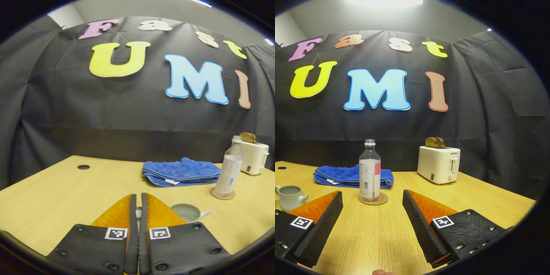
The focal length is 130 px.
The small pale teapot at <291, 196> or the spot at <409, 67>: which one is nearer the camera?
(1) the small pale teapot at <291, 196>
(2) the spot at <409, 67>
1
Report the depth value at the folded blue towel at <352, 176>.
(1) 0.243 m
(2) 0.419 m
(3) 0.141 m
(4) 0.082 m
2
what depth is the white toaster at <439, 164> at
(1) 0.801 m
(2) 0.491 m
2
Are the camera and the round coaster at <374, 199> separated by more than 0.6 m?
(1) Yes
(2) No
2
what is distance of the spot at <437, 165> to the camera
(1) 0.237 m
(2) 1.031 m
(3) 0.494 m
3
From this vantage point, how far off is the spot at <437, 98>?
(1) 1.343 m
(2) 2.426 m
(3) 0.744 m
3
the depth at the spot at <444, 65>?
(1) 0.794 m
(2) 0.439 m
(3) 0.243 m
(4) 0.135 m
1
